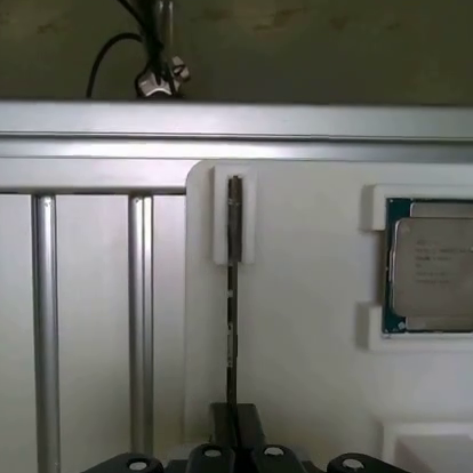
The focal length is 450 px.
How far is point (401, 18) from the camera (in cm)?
104.3
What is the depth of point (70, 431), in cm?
18.8
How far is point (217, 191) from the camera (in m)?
0.155
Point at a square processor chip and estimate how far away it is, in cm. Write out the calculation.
Position in the image: (443, 242)
Opposite edges: (440, 332), (444, 200)
Size in the image = √((444 - 440)² + (332 - 200)²) = 132 px
Physical size ≈ 5.0 cm
Depth = focal length × physical size / size in the image = 450 × 5.0 / 132 = 17.0 cm
